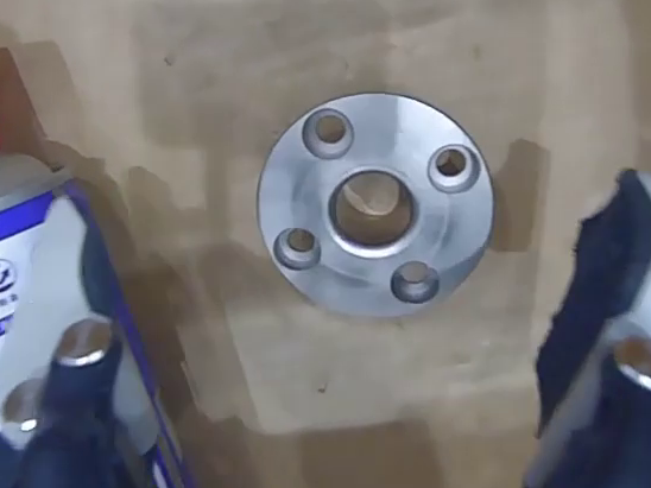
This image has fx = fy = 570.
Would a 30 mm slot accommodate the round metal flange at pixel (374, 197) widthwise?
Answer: no
